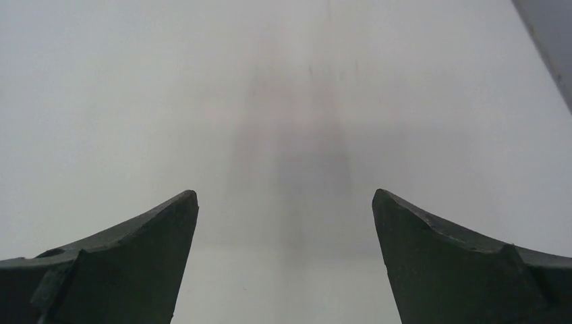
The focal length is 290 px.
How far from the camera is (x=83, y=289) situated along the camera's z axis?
0.212 feet

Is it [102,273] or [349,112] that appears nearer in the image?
[102,273]

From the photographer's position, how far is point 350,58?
304 millimetres

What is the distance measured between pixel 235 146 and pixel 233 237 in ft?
0.261

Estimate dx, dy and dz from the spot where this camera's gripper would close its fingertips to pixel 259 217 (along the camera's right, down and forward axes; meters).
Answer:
(-0.021, 0.027, 0.080)

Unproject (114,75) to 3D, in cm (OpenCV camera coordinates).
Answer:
(-18.0, -8.9, 29.8)

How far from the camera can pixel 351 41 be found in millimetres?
315

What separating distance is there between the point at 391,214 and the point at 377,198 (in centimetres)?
2.1

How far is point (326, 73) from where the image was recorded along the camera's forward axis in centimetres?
29.5

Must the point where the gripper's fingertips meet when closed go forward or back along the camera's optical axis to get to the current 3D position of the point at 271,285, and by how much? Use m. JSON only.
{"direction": "forward", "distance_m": 0.058}

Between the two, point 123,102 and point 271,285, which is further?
point 123,102

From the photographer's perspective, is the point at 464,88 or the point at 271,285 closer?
the point at 271,285

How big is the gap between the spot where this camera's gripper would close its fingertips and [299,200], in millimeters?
88

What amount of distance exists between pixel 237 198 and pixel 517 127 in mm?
261

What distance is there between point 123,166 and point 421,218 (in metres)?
0.243

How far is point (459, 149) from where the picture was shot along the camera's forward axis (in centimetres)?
25.4

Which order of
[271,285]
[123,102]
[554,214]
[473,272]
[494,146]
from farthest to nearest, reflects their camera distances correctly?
[123,102] → [494,146] → [554,214] → [271,285] → [473,272]

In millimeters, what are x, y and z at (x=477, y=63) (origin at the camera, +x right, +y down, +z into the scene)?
(197, -103, 299)

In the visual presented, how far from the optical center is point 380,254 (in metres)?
0.216

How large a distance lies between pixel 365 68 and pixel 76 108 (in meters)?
0.290

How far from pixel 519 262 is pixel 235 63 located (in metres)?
0.291

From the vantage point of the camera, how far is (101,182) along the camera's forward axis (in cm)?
24.5

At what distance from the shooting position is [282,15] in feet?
1.101

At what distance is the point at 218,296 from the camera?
204mm

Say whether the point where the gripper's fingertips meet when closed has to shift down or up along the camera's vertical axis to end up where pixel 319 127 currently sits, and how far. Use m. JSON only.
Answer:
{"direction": "up", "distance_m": 0.048}

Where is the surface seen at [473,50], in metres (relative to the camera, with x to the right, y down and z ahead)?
(0.199, -0.119, 0.308)

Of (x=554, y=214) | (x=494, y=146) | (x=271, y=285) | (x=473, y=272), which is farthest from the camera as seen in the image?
(x=494, y=146)
